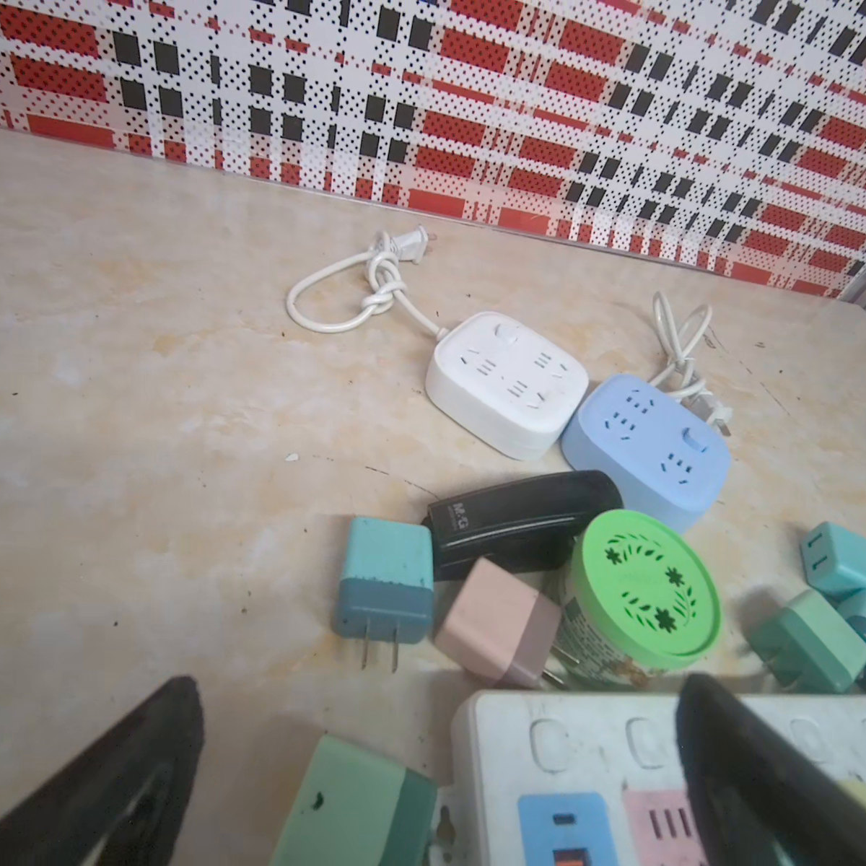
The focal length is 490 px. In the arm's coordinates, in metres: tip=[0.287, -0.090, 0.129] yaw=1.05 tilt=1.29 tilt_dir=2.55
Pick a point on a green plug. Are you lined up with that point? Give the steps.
Green plug: pixel (349, 810)
Where the gripper would land if lowered straight down: (361, 817)
Offset right in the image ≈ -0.005 m
Offset up in the image ≈ 0.002 m
Image right, in the arm's axes = (cos(yaw), sin(yaw)) = (cos(1.05), sin(1.05)) = (0.498, 0.867)
Image up, in the arm's axes = (-sin(yaw), cos(yaw)) = (-0.867, 0.498)
Move = offset right × image right + offset up × image up = -0.005 × (0.498, 0.867) + 0.002 × (-0.867, 0.498) = (-0.004, -0.003) m
New position = tip + move = (0.287, -0.090) + (-0.004, -0.003) = (0.283, -0.093) m
Length of the move = √((-0.004)² + (-0.003)²) = 0.005 m
Lined up (within 0.02 m)? 0.005 < 0.02, so yes
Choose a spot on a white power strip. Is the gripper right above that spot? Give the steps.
White power strip: pixel (582, 742)
Where the gripper would land if lowered straight down: (361, 817)
Offset right in the image ≈ 0.081 m
Offset up in the image ≈ 0.024 m
Image right, in the arm's axes = (cos(yaw), sin(yaw)) = (cos(1.05), sin(1.05)) = (0.498, 0.867)
Image up, in the arm's axes = (-sin(yaw), cos(yaw)) = (-0.867, 0.498)
Move = offset right × image right + offset up × image up = 0.081 × (0.498, 0.867) + 0.024 × (-0.867, 0.498) = (0.020, 0.082) m
New position = tip + move = (0.287, -0.090) + (0.020, 0.082) = (0.307, -0.008) m
Length of the move = √(0.020² + 0.082²) = 0.084 m
Lined up (within 0.02 m)? 0.084 ≥ 0.02, so no
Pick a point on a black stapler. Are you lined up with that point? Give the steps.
Black stapler: pixel (515, 517)
Where the gripper would land if lowered straight down: (361, 817)
Offset right in the image ≈ 0.060 m
Offset up in the image ≈ 0.110 m
Image right, in the arm's axes = (cos(yaw), sin(yaw)) = (cos(1.05), sin(1.05)) = (0.498, 0.867)
Image up, in the arm's axes = (-sin(yaw), cos(yaw)) = (-0.867, 0.498)
Move = offset right × image right + offset up × image up = 0.060 × (0.498, 0.867) + 0.110 × (-0.867, 0.498) = (-0.065, 0.107) m
New position = tip + move = (0.287, -0.090) + (-0.065, 0.107) = (0.222, 0.017) m
Length of the move = √((-0.065)² + 0.107²) = 0.125 m
Lined up (within 0.02 m)? 0.125 ≥ 0.02, so no
